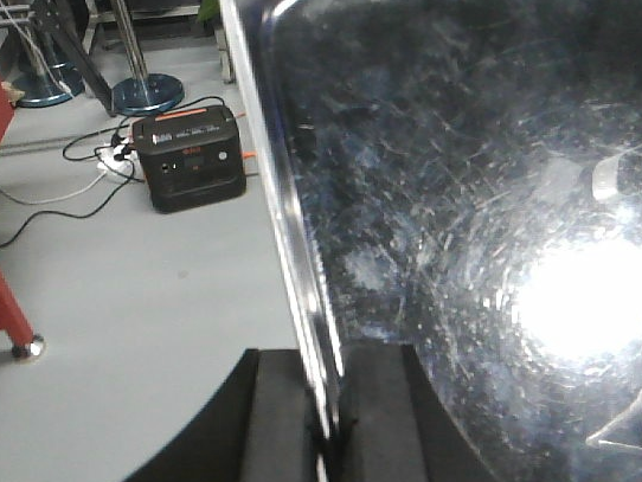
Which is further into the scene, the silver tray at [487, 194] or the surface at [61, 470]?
the surface at [61, 470]
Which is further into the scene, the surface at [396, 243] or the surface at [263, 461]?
the surface at [396, 243]
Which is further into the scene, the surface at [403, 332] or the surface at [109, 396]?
the surface at [109, 396]
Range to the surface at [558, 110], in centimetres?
17 centimetres
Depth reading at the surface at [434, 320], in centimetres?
16 centimetres
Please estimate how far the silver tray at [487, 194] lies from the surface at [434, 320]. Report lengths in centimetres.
4 centimetres
